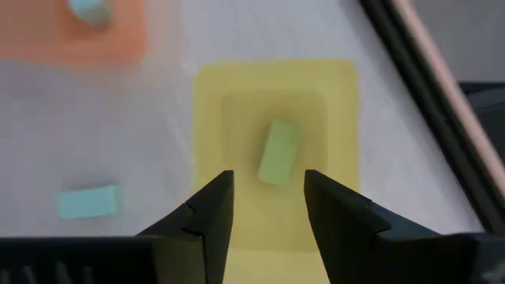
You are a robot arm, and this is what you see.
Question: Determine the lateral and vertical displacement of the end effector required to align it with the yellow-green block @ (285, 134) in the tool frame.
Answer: right: 0.022 m, down: 0.025 m

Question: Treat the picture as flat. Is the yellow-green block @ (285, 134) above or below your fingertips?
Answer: above

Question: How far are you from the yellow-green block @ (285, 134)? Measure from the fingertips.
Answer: 0.144 m

